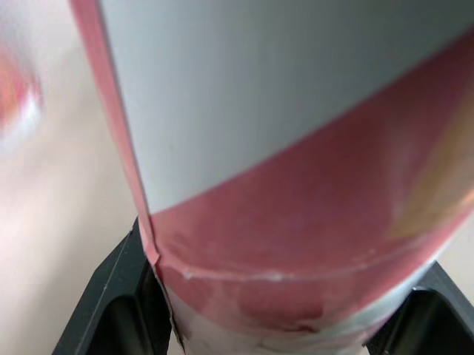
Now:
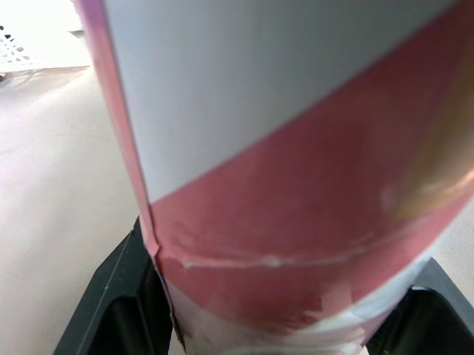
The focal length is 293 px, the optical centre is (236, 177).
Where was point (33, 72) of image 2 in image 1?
out of view
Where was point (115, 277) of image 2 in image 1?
on the gripper
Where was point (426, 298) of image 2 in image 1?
on the gripper
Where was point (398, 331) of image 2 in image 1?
on the gripper
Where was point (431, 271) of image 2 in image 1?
on the gripper
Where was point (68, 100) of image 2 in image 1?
out of view
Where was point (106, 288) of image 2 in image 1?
on the gripper
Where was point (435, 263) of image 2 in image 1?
on the gripper
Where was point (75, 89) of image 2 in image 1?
out of view
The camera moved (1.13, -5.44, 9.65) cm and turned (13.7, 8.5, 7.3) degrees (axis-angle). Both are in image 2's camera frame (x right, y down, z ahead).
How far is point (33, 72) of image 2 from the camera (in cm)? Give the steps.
In image 1: out of view, so can't triangulate
Depth by eye ≈ 19.3 cm
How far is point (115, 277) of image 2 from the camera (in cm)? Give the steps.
In image 1: it moves with the camera, so can't triangulate
Depth by eye ≈ 6.3 cm
